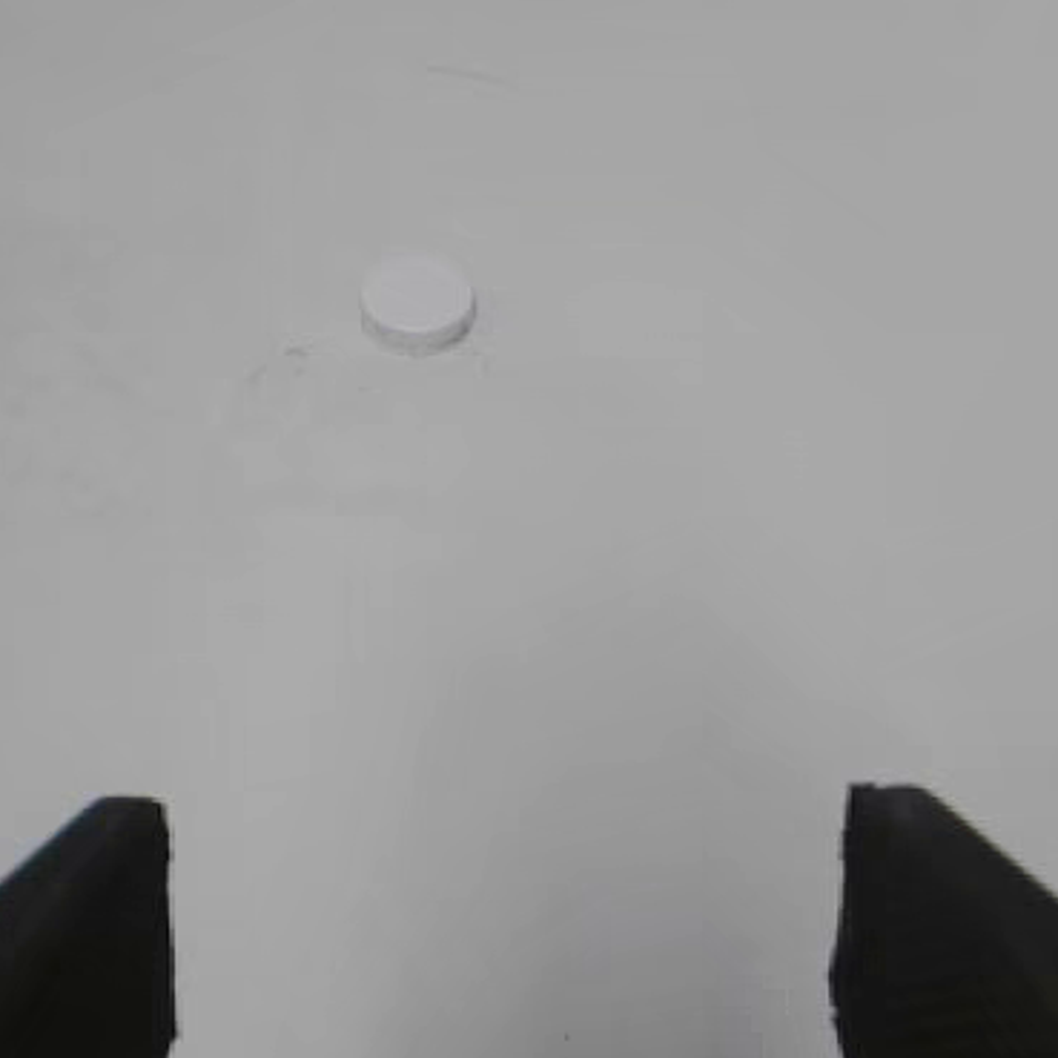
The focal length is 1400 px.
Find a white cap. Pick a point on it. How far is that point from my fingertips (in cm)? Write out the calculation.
Where the fingertips would meet: at (512, 896), depth ≈ 12.1 cm
White cap: at (414, 296), depth ≈ 46.6 cm
Forward = object depth − fingertip depth = 46.6 − 12.1 = 34.5 cm
Right of the fingertips ≈ -3.6 cm
Down from the fingertips ≈ -12.6 cm
Distance = √(forward² + right² + down²) = √(34.5² + (-3.6)² + (-12.6)²) = 36.9 cm
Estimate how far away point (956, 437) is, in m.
0.45
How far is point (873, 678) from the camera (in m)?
0.40
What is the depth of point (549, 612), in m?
0.40
